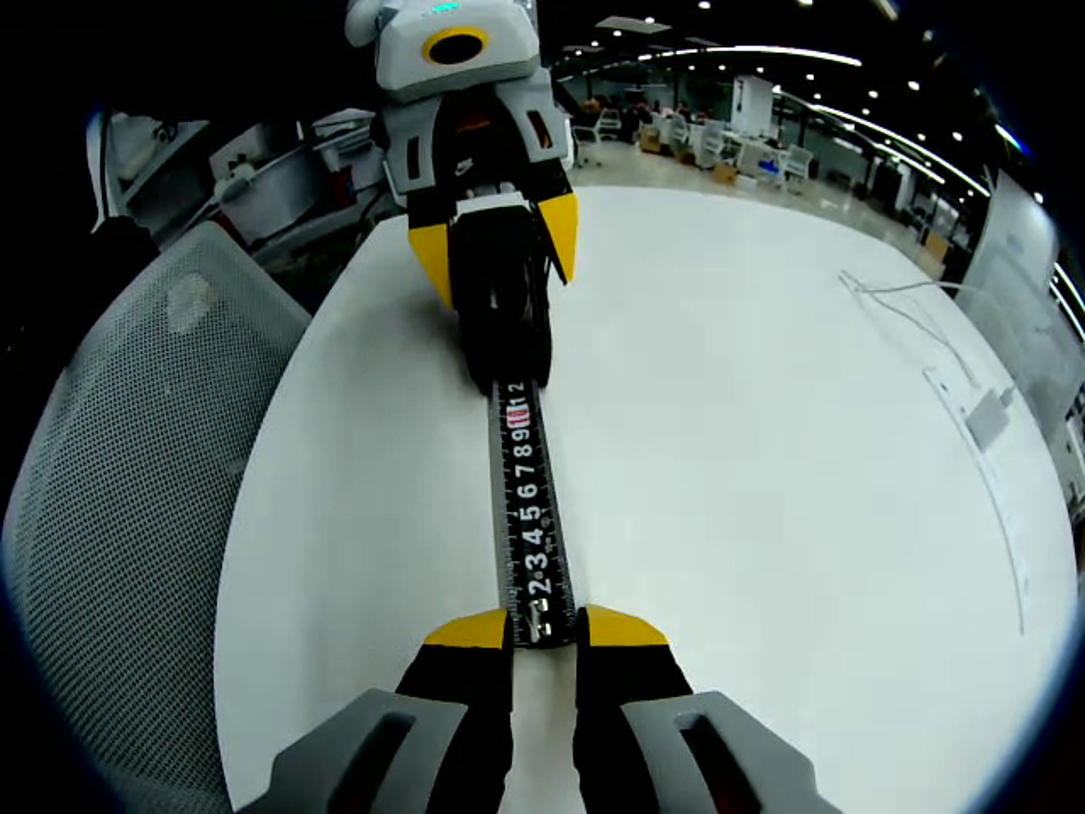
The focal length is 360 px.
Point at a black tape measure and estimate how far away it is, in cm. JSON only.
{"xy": [539, 602], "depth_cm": 11.3}
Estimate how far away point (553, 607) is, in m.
0.111
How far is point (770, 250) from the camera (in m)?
0.290
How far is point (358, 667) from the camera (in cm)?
10.9
